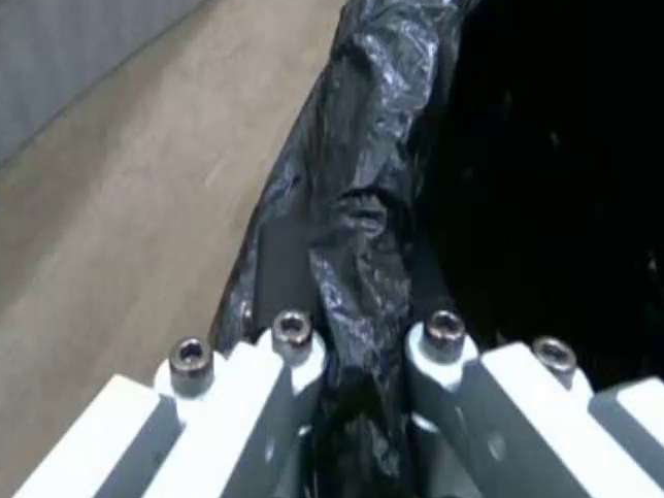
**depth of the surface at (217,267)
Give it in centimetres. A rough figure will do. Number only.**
51

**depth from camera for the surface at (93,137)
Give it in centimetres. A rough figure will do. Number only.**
55

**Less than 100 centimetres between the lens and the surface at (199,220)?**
Yes.

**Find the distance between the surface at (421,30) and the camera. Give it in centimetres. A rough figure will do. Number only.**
13

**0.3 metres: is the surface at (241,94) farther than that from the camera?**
Yes.

